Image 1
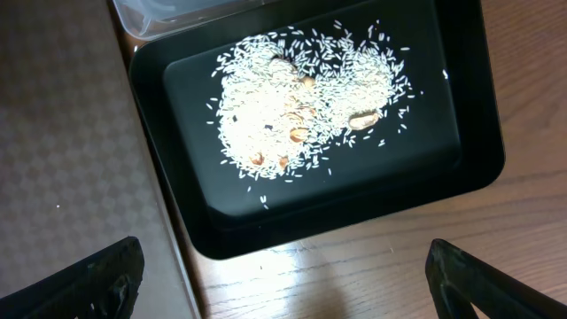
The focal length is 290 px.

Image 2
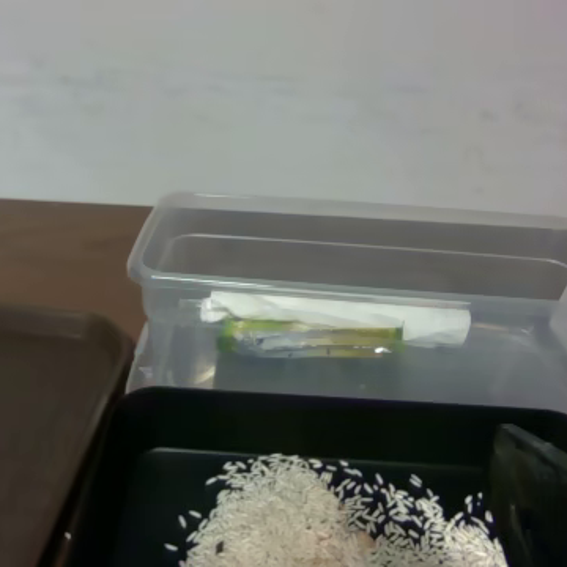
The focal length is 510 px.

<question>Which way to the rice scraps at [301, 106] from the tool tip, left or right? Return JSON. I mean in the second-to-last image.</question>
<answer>{"estimate": "right"}</answer>
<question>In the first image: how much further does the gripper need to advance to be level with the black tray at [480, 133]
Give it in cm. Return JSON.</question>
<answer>{"estimate_cm": 16.4}</answer>
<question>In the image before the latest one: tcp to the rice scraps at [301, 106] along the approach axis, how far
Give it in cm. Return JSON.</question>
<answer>{"estimate_cm": 18.4}</answer>
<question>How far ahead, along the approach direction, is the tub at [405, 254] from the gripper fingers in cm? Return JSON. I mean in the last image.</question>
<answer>{"estimate_cm": 29.6}</answer>
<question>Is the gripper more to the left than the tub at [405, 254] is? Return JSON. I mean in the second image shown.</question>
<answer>{"estimate": true}</answer>
